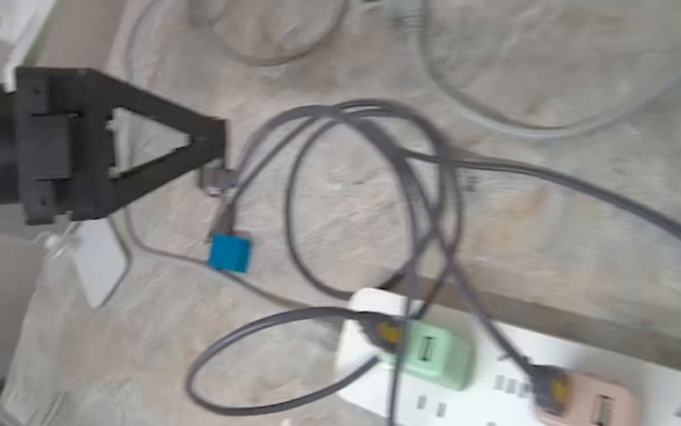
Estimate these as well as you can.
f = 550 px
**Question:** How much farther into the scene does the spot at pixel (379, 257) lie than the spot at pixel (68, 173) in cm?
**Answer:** 18.5 cm

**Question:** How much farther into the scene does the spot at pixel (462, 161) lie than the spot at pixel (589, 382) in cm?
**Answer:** 12.5 cm

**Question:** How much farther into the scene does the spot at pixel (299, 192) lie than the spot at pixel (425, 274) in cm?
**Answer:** 7.5 cm

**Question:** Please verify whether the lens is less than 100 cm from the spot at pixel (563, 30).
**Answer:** yes

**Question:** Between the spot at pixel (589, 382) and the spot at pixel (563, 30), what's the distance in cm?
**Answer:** 22.7 cm

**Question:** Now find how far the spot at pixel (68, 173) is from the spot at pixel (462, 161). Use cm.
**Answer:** 26.2 cm

